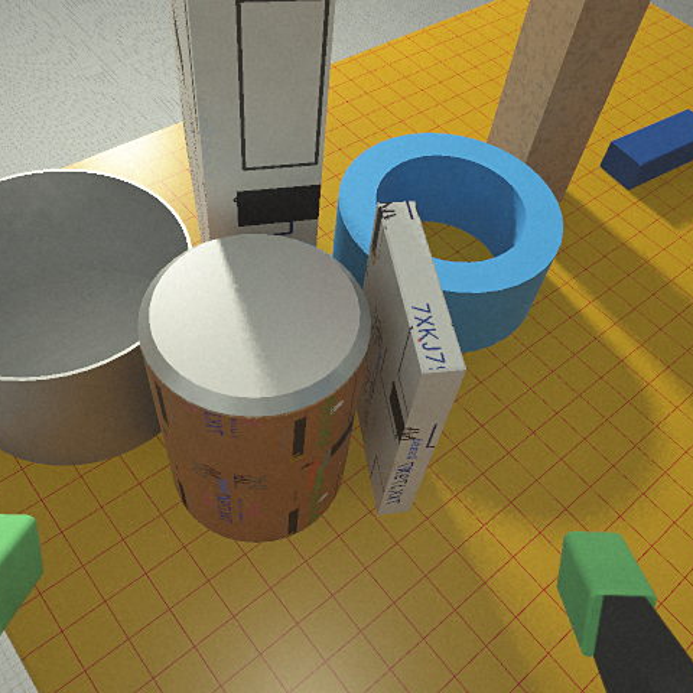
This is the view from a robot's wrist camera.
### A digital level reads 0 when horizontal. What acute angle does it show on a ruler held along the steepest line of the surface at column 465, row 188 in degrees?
90°.

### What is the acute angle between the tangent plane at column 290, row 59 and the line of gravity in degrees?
0°.

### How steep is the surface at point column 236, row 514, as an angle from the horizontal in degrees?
90°.

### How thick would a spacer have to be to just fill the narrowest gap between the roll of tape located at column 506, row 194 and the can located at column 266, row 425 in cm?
5.6 centimeters.

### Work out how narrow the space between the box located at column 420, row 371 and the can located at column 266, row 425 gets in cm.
1.0 centimeters.

